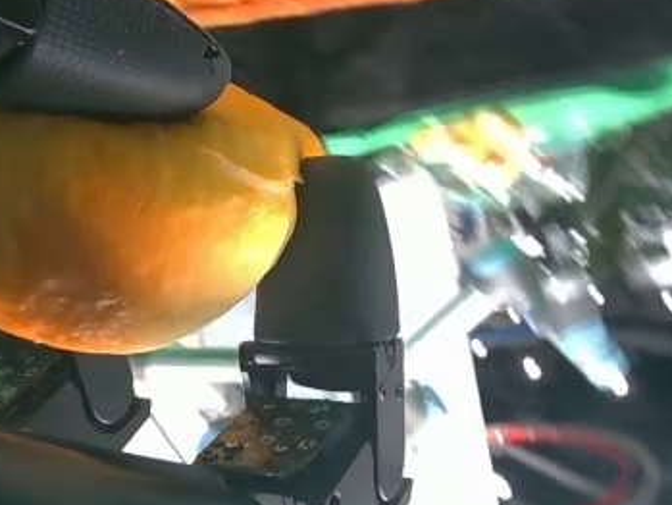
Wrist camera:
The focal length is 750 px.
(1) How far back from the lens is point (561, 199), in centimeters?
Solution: Somewhere near 109.2 cm.
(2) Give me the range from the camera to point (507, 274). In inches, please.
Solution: 61.4 in.
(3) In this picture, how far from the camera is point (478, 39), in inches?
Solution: The camera is 36.4 in from point (478, 39).
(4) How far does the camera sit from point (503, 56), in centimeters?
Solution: Maybe 93.3 cm.
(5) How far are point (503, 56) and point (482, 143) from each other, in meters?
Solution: Close to 0.111 m.
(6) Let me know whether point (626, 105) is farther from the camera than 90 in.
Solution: nope
